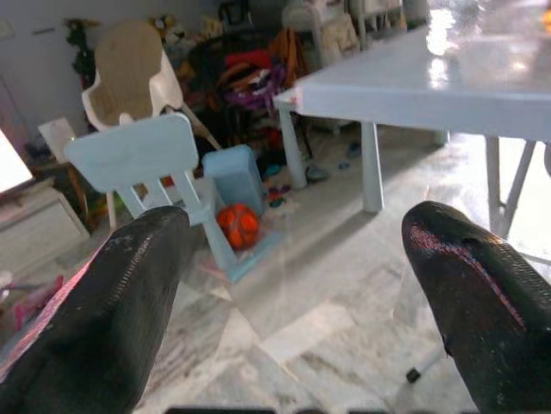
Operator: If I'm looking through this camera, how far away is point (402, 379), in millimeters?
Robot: Around 855 millimeters
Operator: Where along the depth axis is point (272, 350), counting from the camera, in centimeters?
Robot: Around 99.2 centimeters
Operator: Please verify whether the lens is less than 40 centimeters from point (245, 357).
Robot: No
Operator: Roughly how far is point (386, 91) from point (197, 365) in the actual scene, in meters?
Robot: Around 0.916 meters
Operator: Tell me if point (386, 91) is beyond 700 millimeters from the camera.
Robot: No
